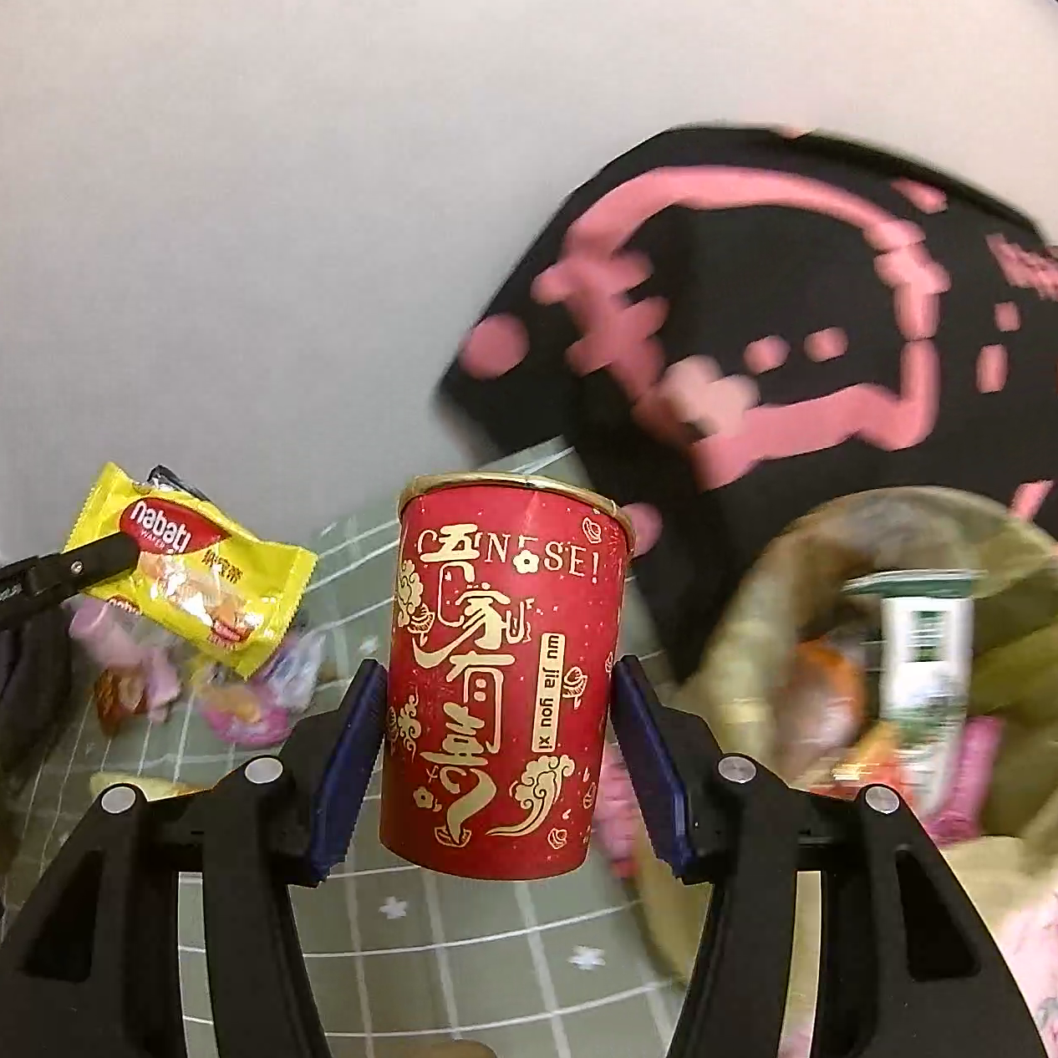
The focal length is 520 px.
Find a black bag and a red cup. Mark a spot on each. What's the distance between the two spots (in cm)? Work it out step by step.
Black bag: at (833, 315), depth ≈ 25.0 cm
Red cup: at (505, 689), depth ≈ 9.6 cm
Gap across the image ≈ 26.9 cm
Depth gap = 25.0 − 9.6 = 15.4 cm
Straight-line distance = √(gap across the image² + depth gap²) = √(26.9² + 15.4²) = 31.0 cm
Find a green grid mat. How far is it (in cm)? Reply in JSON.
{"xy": [480, 925], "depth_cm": 22.6}
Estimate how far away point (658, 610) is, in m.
0.336
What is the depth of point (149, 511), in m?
0.162
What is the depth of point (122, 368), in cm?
29.1
